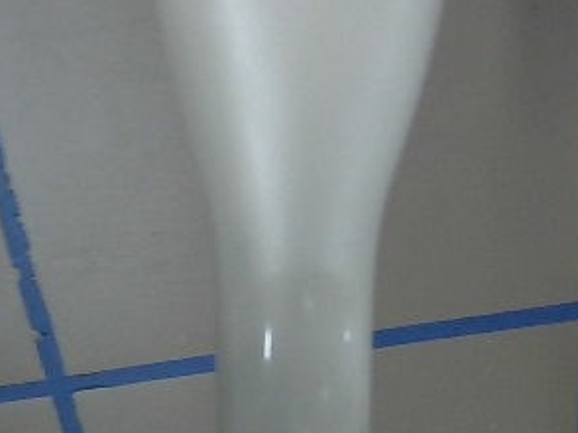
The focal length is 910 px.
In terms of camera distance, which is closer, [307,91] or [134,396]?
[307,91]

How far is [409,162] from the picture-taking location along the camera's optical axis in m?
0.377

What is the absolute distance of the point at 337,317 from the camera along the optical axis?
0.120 meters

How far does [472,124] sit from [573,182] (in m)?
0.052

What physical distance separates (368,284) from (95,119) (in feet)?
0.828

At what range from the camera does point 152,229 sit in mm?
383

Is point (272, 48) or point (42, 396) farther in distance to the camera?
point (42, 396)

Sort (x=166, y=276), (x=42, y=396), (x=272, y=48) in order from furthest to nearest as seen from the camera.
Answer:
(x=42, y=396) > (x=166, y=276) > (x=272, y=48)

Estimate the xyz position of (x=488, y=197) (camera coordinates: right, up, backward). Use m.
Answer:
(0.083, 0.008, -0.389)

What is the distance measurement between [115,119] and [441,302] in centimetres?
16.7

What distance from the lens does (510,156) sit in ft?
1.246

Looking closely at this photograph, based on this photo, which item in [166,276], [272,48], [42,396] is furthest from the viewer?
[42,396]

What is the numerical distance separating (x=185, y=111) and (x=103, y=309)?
0.979ft

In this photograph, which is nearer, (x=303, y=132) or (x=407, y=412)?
(x=303, y=132)

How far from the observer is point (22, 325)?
402 mm

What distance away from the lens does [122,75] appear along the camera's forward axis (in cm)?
34.8

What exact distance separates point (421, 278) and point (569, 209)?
0.068 m

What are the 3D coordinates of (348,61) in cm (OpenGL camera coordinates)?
(0.7, 1.8, -10.8)

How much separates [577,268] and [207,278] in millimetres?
162

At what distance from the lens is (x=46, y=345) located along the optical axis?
409 mm

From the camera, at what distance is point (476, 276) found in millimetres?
408

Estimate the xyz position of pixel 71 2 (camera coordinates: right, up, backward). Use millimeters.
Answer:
(-81, 80, -332)

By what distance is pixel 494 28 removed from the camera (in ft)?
1.153
